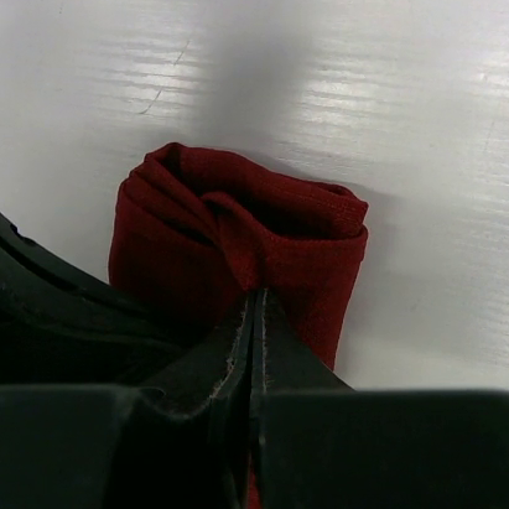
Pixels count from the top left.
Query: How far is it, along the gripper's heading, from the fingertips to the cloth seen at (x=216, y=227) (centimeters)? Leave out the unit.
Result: 2.4
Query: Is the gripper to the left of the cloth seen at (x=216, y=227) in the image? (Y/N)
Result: N
